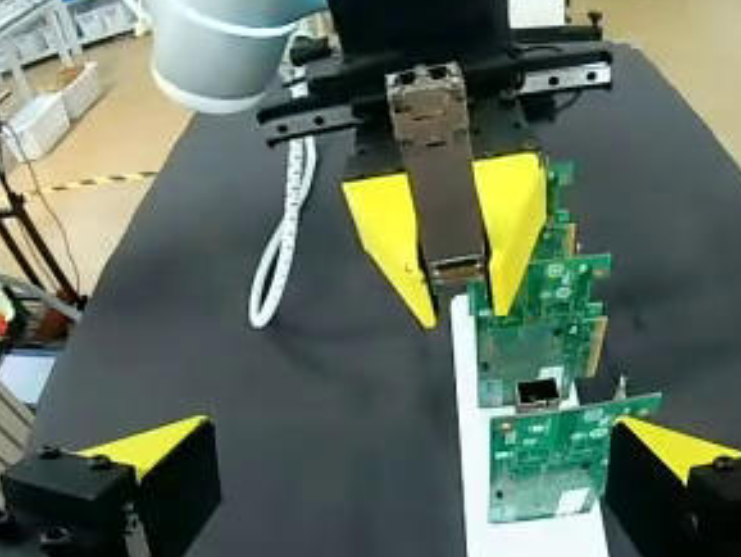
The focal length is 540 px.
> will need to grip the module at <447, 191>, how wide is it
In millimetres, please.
12 mm
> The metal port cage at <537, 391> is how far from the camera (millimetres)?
185 mm
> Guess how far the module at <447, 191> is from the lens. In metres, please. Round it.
0.11 m
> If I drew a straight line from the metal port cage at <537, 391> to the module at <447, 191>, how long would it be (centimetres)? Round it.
10 cm
